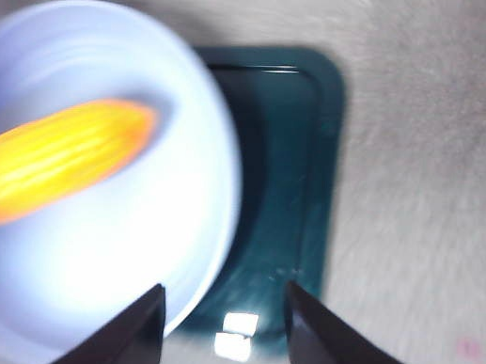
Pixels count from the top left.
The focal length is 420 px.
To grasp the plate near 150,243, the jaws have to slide left.
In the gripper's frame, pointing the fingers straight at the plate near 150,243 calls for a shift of 0.043 m to the left and 0.043 m down.
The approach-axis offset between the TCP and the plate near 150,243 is 0.114 m.
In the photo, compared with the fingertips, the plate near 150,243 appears higher.
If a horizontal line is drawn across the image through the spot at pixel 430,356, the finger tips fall above it.
